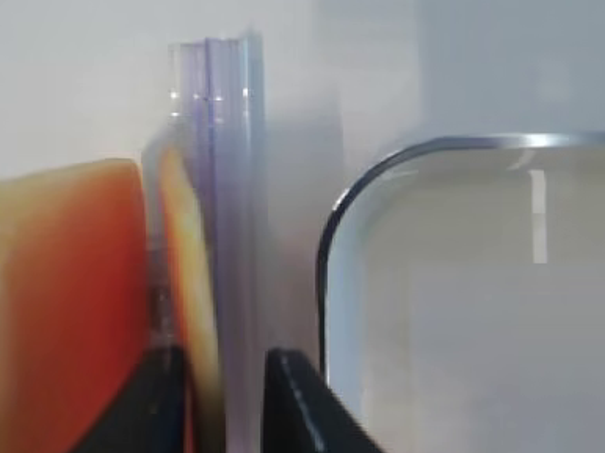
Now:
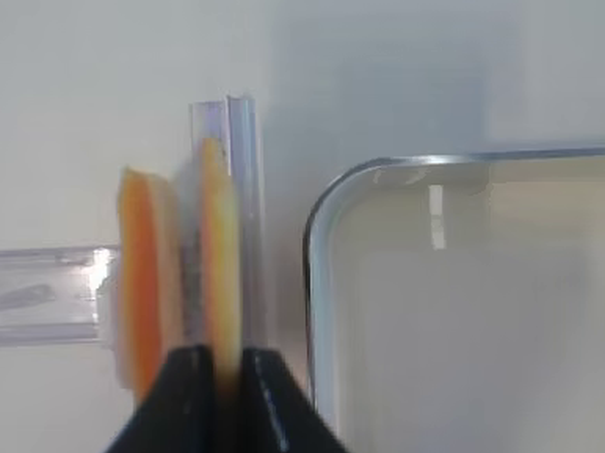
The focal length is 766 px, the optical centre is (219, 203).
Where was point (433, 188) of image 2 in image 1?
[536, 175]
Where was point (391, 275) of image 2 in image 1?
[460, 298]
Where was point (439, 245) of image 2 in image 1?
[538, 256]
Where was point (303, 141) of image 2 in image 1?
[334, 101]
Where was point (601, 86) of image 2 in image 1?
out of view
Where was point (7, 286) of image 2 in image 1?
out of view
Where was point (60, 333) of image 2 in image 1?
out of view
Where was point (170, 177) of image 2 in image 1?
[140, 150]
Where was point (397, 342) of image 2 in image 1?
[465, 392]
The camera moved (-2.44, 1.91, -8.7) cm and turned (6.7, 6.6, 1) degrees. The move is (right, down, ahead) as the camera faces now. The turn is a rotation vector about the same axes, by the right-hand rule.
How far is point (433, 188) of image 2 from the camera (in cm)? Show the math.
Match in image 1: (536, 175)
Lens distortion: small
Corrected for the turn = (536, 175) rotated by (-6.7, -6.6, -1) degrees = (438, 260)
Disparity in y = 260 − 188 = 72 px
Pixels from centre = 260 − 203 = 57 px
Depth = (focal length × move down − pixels from centre × move ahead) / disparity = (766 × 1.91 − 57 × (-8.7)) / 72 = (1463.06 − (-495.9)) / 72 = 1958.96 / 72 = 27.2 cm
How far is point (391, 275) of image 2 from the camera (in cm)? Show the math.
Match in image 1: (460, 298)
Lens distortion: small
Corrected for the turn = (460, 298) rotated by (-6.7, -6.6, -1) degrees = (372, 383)
Disparity in y = 383 − 275 = 108 px
Pixels from centre = 383 − 203 = 180 px
Depth = (focal length × move down − pixels from centre × move ahead) / disparity = (766 × 1.91 − 180 × (-8.7)) / 108 = (1463.06 − (-1566)) / 108 = 3029.06 / 108 = 28.0 cm
